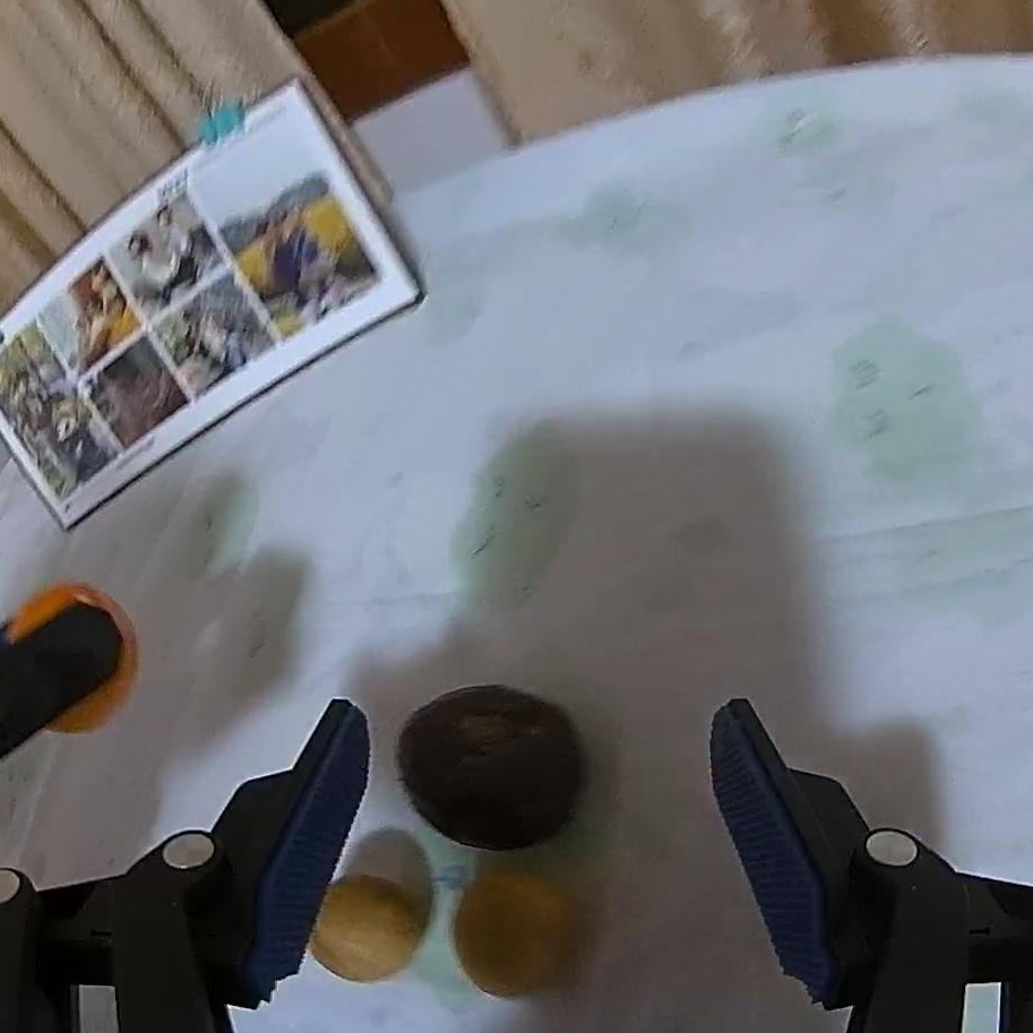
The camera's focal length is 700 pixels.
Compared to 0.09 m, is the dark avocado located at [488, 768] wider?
Nope.
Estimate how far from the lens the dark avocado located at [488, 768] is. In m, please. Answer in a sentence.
The distance between the lens and the dark avocado located at [488, 768] is 0.133 m.
